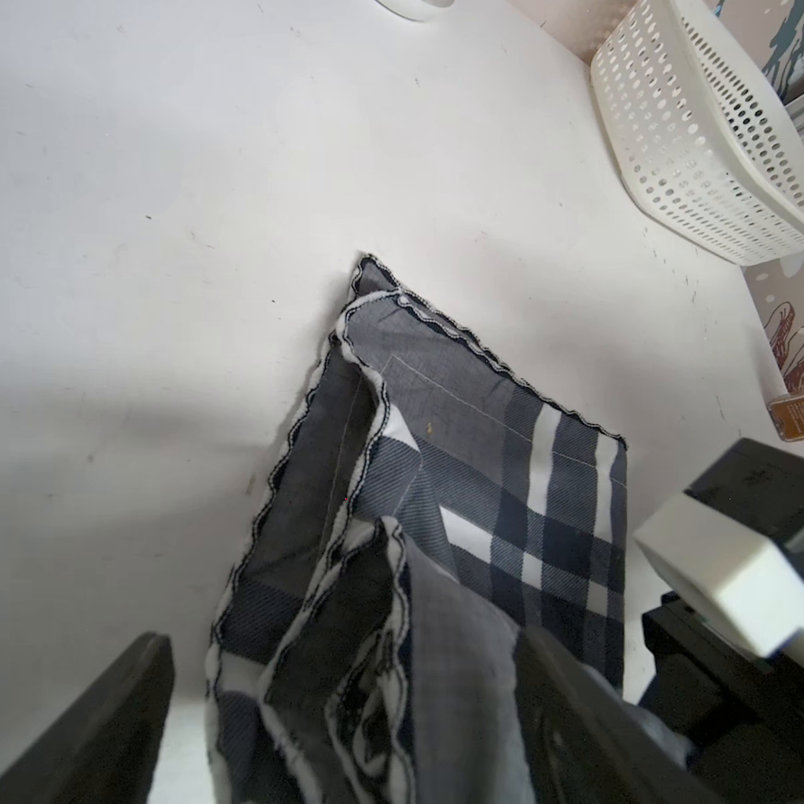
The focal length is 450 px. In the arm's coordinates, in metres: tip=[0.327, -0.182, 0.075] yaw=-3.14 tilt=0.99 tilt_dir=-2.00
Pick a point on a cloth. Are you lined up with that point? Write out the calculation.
Cloth: pixel (440, 526)
Going straight down, the gripper lands at: (247, 631)
Error right in the picture: about 0.080 m
Error up in the picture: about 0.035 m
Picture right, in the arm's axes = (cos(yaw), sin(yaw)) = (cos(-3.14), sin(-3.14)) = (-1.000, -0.002)
Picture up, in the arm's axes = (-sin(yaw), cos(yaw)) = (0.002, -1.000)
Move = error right * picture right + error up * picture up = 0.080 * (-1.000, -0.002) + 0.035 * (0.002, -1.000) = (-0.080, -0.035) m
Goal = tip + move = (0.327, -0.182) + (-0.080, -0.035) = (0.247, -0.217) m
Length of the move = sqrt((-0.080)^2 + (-0.035)^2) = 0.087 m
Lined up (within 0.02 m)? 0.087 >= 0.02, so no
